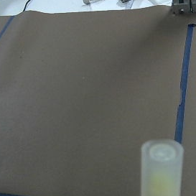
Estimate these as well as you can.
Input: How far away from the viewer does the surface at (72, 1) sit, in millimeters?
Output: 919 mm
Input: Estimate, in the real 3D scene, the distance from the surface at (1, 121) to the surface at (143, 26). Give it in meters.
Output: 0.300 m
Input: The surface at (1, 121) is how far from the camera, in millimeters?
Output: 551 mm
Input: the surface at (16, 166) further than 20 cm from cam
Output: yes
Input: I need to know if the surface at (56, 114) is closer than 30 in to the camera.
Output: yes
